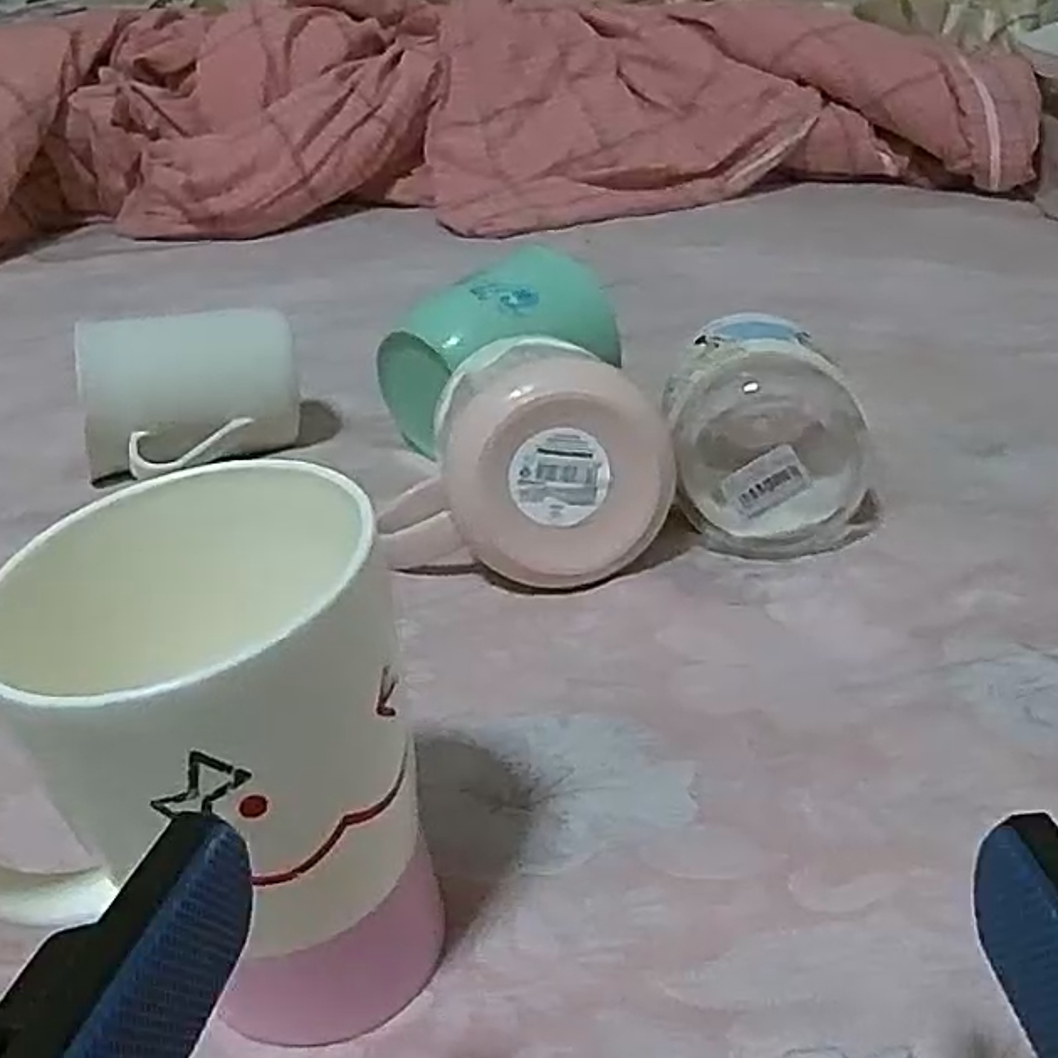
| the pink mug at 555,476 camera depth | 35.3cm |
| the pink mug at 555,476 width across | 8.5cm |
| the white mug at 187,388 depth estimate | 46.1cm |
